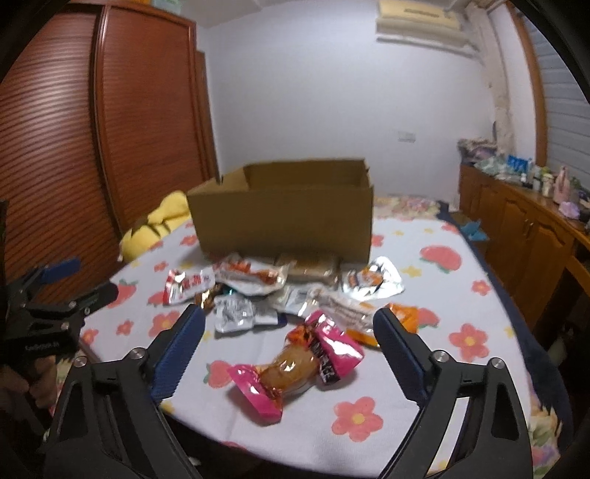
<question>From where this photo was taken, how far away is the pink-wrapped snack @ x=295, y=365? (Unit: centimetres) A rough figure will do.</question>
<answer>17 centimetres</answer>
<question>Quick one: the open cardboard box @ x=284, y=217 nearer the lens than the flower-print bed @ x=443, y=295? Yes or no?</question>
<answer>no</answer>
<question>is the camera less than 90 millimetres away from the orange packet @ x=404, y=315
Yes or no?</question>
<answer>no</answer>
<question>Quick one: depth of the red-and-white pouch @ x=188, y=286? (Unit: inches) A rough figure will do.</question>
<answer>12 inches</answer>
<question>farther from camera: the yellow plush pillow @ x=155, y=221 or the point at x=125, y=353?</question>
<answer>the yellow plush pillow @ x=155, y=221</answer>
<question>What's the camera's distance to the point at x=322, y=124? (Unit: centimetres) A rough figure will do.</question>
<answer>188 centimetres</answer>
